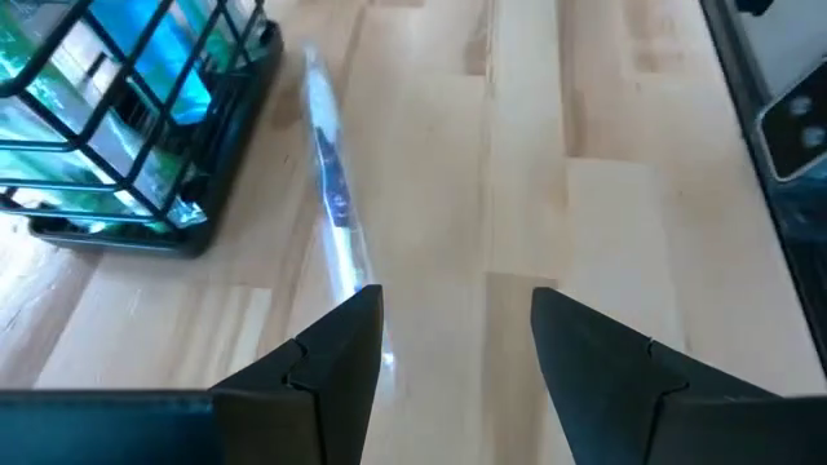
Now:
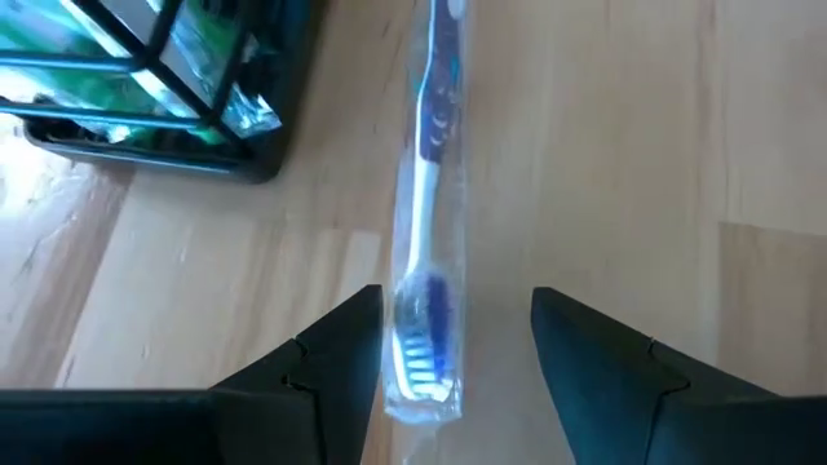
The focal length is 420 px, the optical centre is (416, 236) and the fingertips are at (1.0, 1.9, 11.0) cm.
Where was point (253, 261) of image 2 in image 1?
[183, 311]
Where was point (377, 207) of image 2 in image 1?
[270, 271]
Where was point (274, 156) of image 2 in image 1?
[202, 241]
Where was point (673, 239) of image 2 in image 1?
[458, 284]
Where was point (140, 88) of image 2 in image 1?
[115, 199]
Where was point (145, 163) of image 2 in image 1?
[112, 246]
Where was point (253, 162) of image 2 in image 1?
[188, 244]
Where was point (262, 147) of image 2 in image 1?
[194, 234]
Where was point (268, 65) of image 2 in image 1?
[202, 184]
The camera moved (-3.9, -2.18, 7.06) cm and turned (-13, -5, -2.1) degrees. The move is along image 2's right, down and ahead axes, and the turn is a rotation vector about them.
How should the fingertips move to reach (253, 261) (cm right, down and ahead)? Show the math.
Same point in image 1: (183, 311)
Lens distortion: small
Without the rotation = (183, 311) rotated by (13, 5, 2.1) degrees = (231, 206)
Shift in y = 206 - 261 = -55 px
Pixels from centre = 206 - 236 = -30 px
Depth = (focal length · move down - pixels from centre · move ahead) / shift = (420 · (-2.18) - (-30) · 7.06) / (-55) = (-915.6 - (-211.8)) / (-55) = -703.8 / (-55) = 12.8 cm
Right of the camera = (x - centre x) · depth / focal length = (253 - 416) · 12.8 / 420 = -5.0 cm
Down from the camera = (y - centre y) · depth / focal length = (261 - 236) · 12.8 / 420 = 0.8 cm
From the fingertips = (right, down, depth) - fingertips = (-5.0, 0.8, 12.8) - (1.0, 1.9, 11.0) = (-6.0, -1.1, 1.8) cm
Between the fingers? no
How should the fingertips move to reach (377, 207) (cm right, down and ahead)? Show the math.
Same point in image 1: (270, 271)
Lens distortion: small
Without the rotation = (270, 271) rotated by (13, 5, 2.1) degrees = (310, 171)
Shift in x = 310 - 377 = -67 px
Pixels from centre = 310 - 416 = -106 px
Depth = (focal length · move right - pixels from centre · move ahead) / shift = (420 · (-3.9) - (-106) · 7.06) / (-67) = (-1638 - (-748.36)) / (-67) = -889.64 / (-67) = 13.3 cm
Right of the camera = (x - centre x) · depth / focal length = (377 - 416) · 13.3 / 420 = -1.2 cm
Down from the camera = (y - centre y) · depth / focal length = (207 - 236) · 13.3 / 420 = -0.9 cm
From the fingertips = (right, down, depth) - fingertips = (-1.2, -0.9, 13.3) - (1.0, 1.9, 11.0) = (-2.2, -2.8, 2.3) cm
Between the fingers? no
